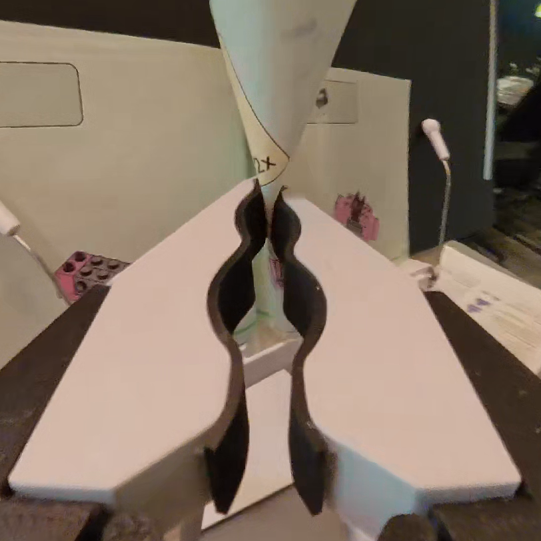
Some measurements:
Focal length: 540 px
the spot at pixel <213, 348> observed depth - 8.4 cm
distance camera to the spot at pixel <314, 335> - 9.9 cm
camera range to the spot at pixel <422, 156> - 31.2 cm
camera-to-spot at pixel <348, 274> distance - 10.0 cm
the spot at pixel <410, 264> camera range - 30.8 cm
point-to-point distance the spot at pixel <314, 335>–the spot at pixel <410, 264> - 22.2 cm
the spot at pixel <74, 400> distance from lens - 7.7 cm
